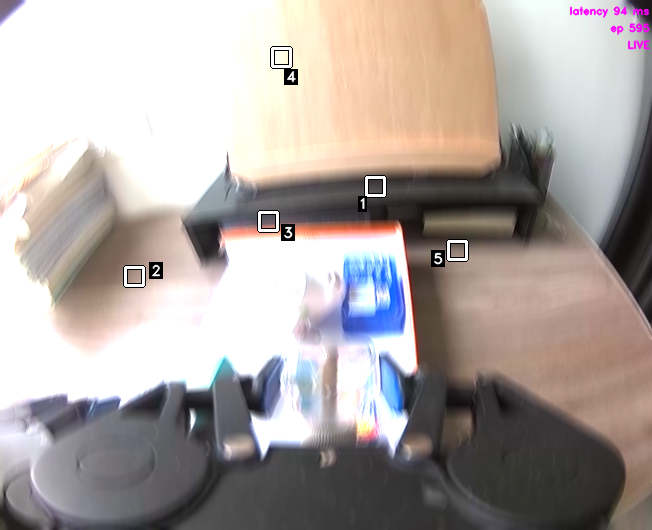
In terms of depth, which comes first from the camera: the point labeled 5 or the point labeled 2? the point labeled 5
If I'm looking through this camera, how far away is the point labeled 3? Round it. roughly 0.38 m
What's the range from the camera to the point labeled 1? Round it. roughly 0.37 m
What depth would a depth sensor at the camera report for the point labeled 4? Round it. roughly 0.32 m
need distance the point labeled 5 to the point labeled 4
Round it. roughly 0.36 m
